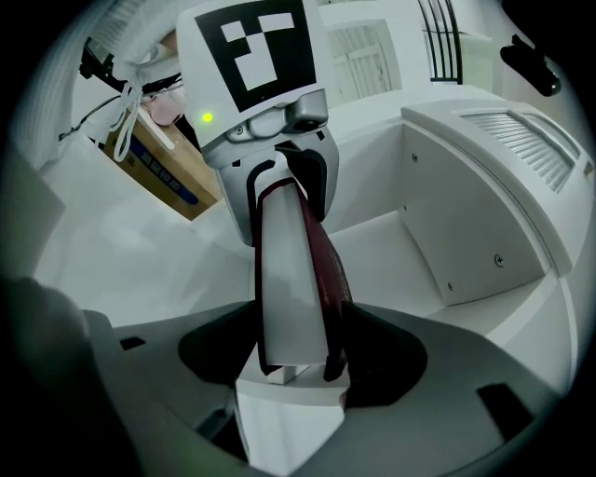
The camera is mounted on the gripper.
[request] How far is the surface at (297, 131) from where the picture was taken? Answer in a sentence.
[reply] In this image, the depth of the surface at (297, 131) is roughly 3.7 in.
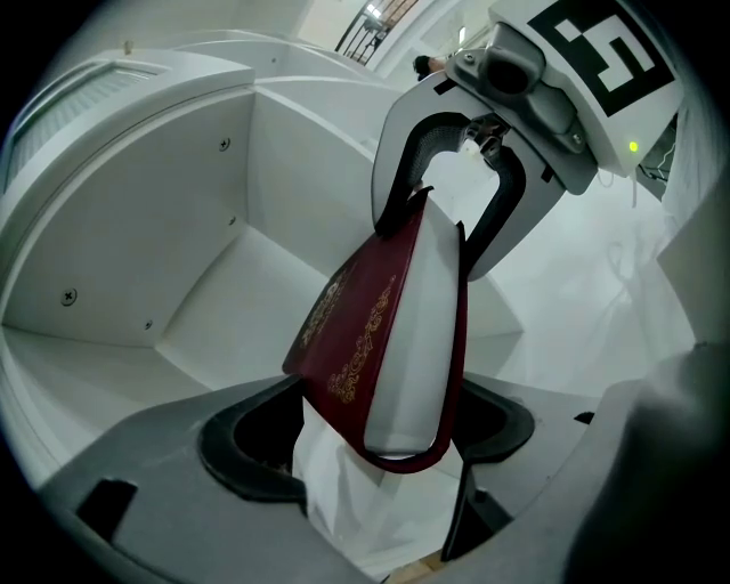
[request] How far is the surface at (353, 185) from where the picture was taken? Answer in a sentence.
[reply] In this image, the depth of the surface at (353, 185) is roughly 5.9 in.
